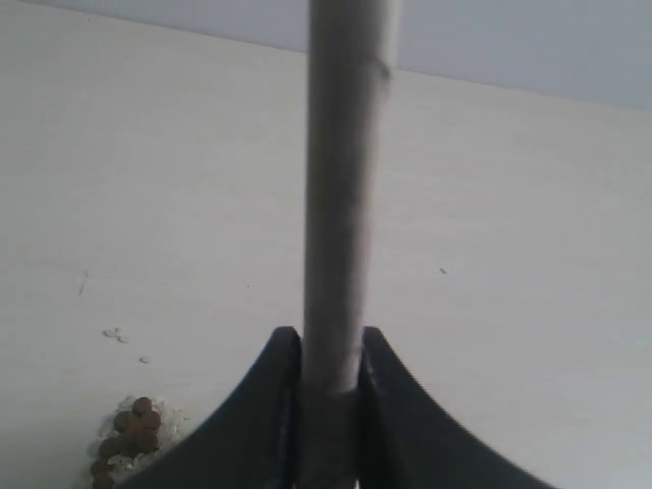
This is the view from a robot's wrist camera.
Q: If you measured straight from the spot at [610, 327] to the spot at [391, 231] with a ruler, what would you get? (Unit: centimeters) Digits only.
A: 14.0
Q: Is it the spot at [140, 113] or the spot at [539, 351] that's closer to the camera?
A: spot at [539, 351]
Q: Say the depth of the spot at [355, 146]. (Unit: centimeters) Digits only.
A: 6.8
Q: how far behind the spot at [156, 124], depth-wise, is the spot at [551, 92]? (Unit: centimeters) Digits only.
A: 18.0
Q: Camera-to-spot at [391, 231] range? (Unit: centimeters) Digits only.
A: 31.5
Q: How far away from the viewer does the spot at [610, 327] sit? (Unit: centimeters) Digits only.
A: 30.1
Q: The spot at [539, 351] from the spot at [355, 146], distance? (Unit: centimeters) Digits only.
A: 24.8
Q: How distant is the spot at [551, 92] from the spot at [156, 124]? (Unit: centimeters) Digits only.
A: 39.3
